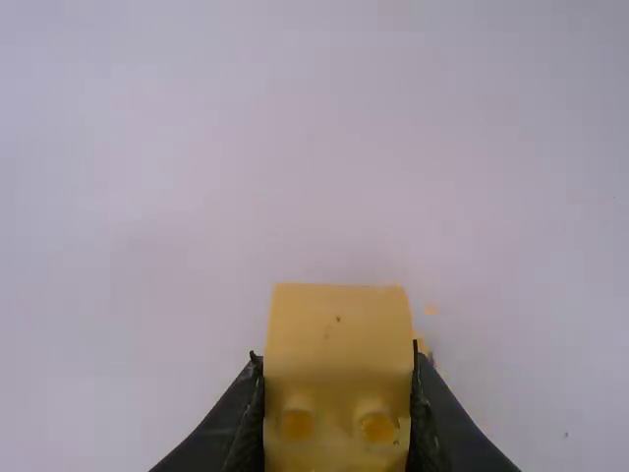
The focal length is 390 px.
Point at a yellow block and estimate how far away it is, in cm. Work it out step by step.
Pixel: (339, 341)
Edges: (265, 378), (411, 378)
Span in pixels = 411 - 265 = 146 px
Real span ≈ 3.0 cm
Distance from the camera = focal length * real span / span in pixels = 390 * 3.0 / 146 = 8.0 cm
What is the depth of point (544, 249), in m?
0.197
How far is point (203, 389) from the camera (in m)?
0.211
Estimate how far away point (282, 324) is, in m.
0.084
